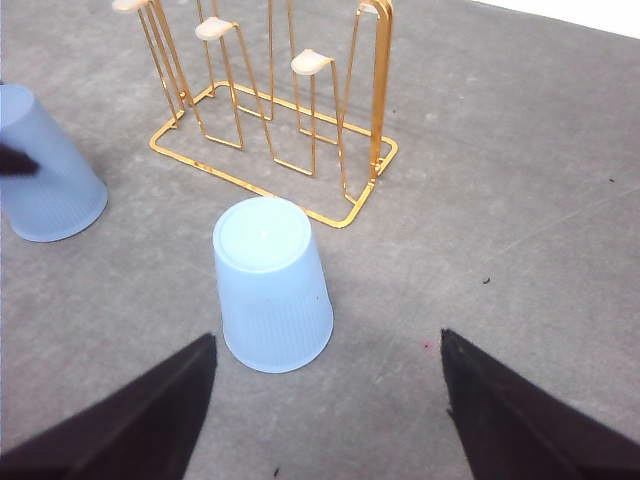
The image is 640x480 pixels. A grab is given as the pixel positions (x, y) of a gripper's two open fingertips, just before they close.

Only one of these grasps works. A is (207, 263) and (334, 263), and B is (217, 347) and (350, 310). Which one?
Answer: A

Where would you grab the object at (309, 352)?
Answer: [[202, 288], [335, 262]]

